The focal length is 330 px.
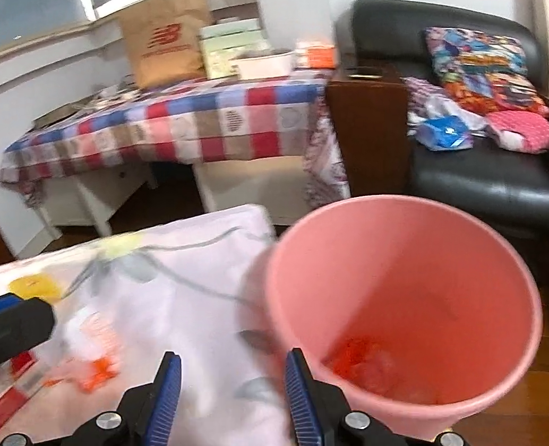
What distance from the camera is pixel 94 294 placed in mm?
289

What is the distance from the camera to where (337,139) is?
74.5cm

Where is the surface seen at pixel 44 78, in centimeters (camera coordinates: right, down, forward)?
(-108.3, -78.0, 121.4)

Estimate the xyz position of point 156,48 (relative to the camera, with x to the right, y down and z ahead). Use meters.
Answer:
(-0.420, -0.695, 1.078)

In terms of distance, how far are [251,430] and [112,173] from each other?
1.333m

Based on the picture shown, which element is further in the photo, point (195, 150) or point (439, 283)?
point (195, 150)

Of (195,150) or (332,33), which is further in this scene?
(332,33)

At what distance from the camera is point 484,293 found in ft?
0.870

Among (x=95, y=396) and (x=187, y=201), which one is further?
(x=187, y=201)

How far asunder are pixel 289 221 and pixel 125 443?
0.978 meters

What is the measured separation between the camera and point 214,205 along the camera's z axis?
3.498ft

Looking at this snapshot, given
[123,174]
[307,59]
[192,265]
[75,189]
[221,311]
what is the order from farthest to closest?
1. [123,174]
2. [75,189]
3. [307,59]
4. [192,265]
5. [221,311]

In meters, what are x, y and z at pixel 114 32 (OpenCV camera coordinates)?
(-0.817, -1.099, 1.432)

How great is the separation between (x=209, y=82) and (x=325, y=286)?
0.888 metres

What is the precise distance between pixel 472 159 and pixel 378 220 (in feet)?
1.957

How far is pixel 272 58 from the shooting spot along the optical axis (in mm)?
899

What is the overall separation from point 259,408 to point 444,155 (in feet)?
2.527

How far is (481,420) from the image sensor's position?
51.8 centimetres

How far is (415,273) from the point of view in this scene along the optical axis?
0.341m

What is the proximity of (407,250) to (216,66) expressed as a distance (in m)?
0.967

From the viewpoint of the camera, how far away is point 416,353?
362 millimetres

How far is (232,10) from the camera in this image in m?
1.277

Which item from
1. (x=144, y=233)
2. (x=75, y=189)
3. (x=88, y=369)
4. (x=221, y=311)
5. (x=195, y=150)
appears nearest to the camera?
(x=88, y=369)
